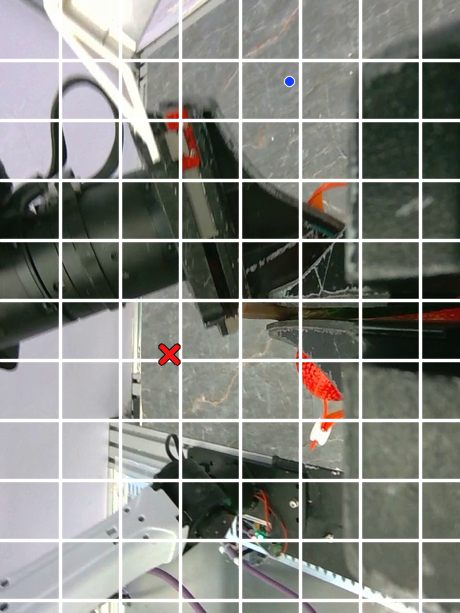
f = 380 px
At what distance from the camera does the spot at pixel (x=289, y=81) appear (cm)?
It's about 51.1 cm away.
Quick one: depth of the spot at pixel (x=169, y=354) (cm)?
That's 62.4 cm.
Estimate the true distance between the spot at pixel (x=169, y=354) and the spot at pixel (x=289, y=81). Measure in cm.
approx 44.6 cm
